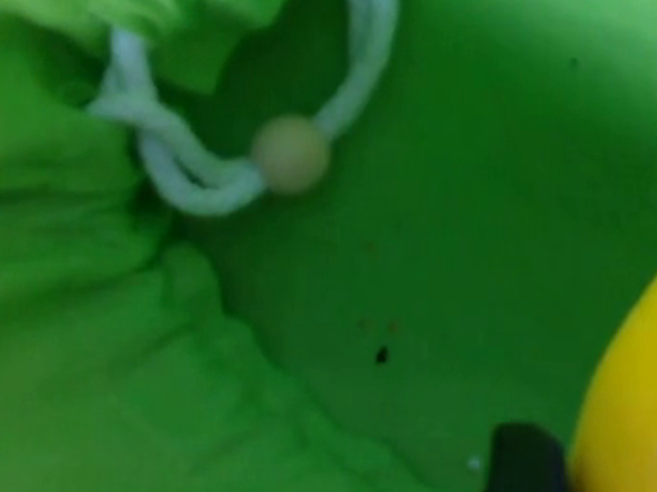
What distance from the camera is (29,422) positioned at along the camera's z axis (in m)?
0.182

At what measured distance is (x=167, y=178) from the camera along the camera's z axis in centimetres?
19.9

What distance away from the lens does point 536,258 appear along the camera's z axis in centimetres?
21.0

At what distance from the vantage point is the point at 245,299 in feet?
0.733

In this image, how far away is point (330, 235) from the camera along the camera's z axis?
0.220 meters

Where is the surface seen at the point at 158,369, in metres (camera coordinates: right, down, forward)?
(-0.029, 0.021, 0.202)

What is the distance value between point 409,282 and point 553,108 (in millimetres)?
43

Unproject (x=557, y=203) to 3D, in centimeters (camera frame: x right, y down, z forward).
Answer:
(4.2, -0.8, 20.7)

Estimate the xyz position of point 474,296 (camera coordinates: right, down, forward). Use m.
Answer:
(0.027, 0.010, 0.215)

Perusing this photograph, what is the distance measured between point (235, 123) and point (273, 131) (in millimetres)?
11

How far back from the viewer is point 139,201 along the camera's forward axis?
0.206 m

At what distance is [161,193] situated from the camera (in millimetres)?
201

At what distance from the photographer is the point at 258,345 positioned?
223 mm

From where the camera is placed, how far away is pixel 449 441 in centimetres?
22.0

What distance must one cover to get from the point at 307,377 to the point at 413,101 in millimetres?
58

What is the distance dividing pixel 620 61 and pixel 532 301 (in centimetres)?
4.8

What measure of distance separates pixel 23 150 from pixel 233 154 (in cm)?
4.3
